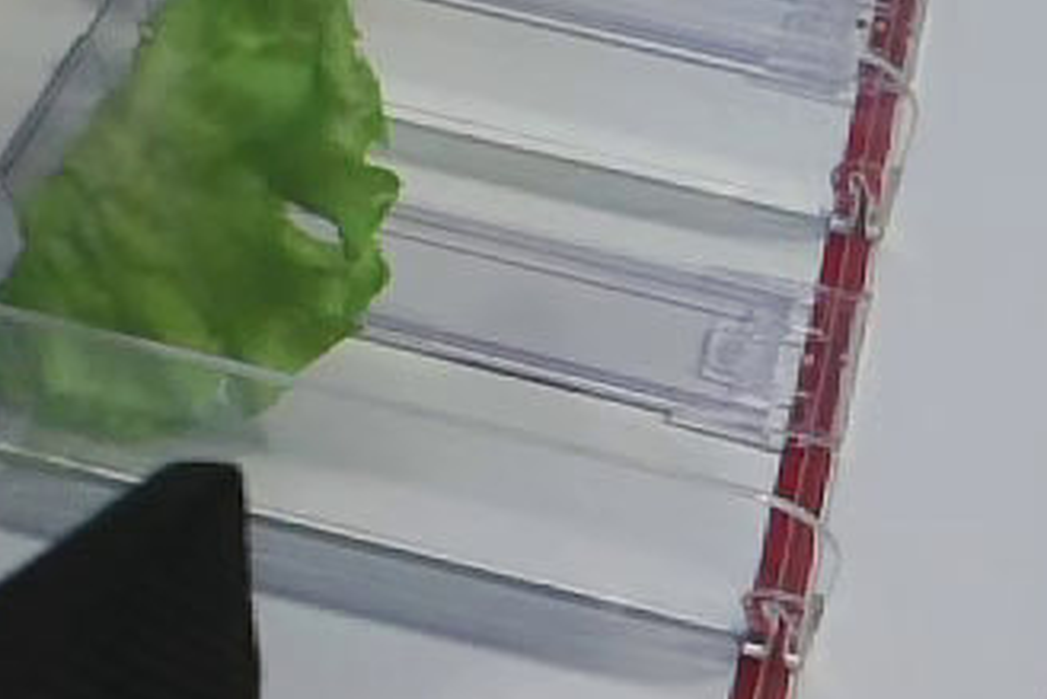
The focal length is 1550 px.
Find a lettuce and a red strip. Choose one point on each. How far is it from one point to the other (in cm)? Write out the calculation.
Lettuce: at (205, 221), depth ≈ 28.4 cm
Red strip: at (764, 684), depth ≈ 29.5 cm
Gap in the image plane ≈ 13.4 cm
Depth gap = 29.5 - 28.4 = 1.1 cm
Total distance = √(gap in the image plane² + depth gap²) = √(13.4² + 1.1²) = 13.4 cm
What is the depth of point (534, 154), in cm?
36.7
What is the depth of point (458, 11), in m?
0.393
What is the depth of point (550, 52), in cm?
38.7
